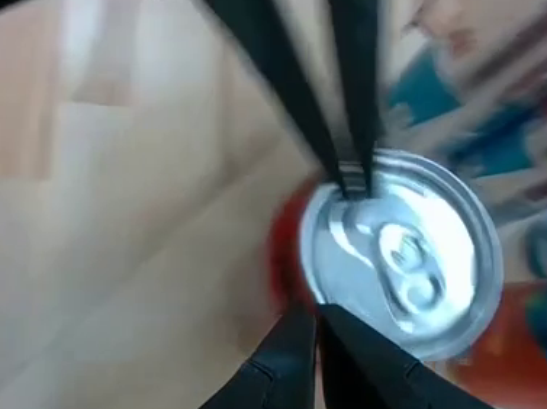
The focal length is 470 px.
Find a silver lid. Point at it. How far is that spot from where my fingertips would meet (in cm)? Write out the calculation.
Where the fingertips would meet: pixel (326, 327), depth: about 10.9 cm
Silver lid: pixel (402, 260), depth: about 12.2 cm
Ahead = object depth - fingertip depth = 12.2 - 10.9 = 1.3 cm
Right of the fingertips: about 2.1 cm
Down from the fingertips: about -1.5 cm
Straight-line distance = sqrt(ahead^2 + right^2 + down^2) = sqrt(1.3^2 + 2.1^2 + (-1.5)^2) = 2.9 cm
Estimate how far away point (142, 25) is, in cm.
29.6
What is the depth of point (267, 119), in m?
0.303
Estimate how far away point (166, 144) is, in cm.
28.4
